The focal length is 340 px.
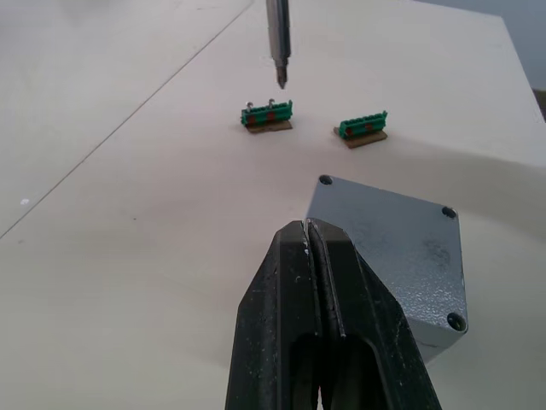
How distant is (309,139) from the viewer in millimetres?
305

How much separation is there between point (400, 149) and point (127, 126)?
248 millimetres

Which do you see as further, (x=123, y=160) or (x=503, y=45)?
(x=503, y=45)

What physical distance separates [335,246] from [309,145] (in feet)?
0.77

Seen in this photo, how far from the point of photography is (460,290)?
0.14 meters

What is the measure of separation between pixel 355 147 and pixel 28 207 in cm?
26.1

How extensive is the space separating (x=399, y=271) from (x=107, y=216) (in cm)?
19.7

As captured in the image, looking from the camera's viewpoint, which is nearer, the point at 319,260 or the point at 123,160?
the point at 319,260

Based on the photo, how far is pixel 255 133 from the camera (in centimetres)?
30.8

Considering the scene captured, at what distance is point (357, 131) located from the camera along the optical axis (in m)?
0.29

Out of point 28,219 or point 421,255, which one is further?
point 28,219

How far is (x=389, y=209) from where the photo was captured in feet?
0.52

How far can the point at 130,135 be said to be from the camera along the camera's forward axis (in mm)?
299

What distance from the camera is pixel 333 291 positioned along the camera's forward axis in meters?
0.06

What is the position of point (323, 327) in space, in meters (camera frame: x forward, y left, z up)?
(0.060, -0.009, -0.022)

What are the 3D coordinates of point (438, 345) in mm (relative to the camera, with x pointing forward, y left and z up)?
(134, -66, -57)

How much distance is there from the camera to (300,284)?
0.216 feet

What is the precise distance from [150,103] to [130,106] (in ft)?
0.06

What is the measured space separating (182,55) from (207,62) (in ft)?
0.12

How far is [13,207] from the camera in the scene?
239 millimetres

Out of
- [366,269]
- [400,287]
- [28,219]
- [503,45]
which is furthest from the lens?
[503,45]

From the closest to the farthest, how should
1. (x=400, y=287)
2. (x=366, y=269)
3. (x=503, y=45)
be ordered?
(x=366, y=269) → (x=400, y=287) → (x=503, y=45)

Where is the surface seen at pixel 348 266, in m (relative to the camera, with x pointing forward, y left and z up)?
(0.069, -0.015, -0.013)
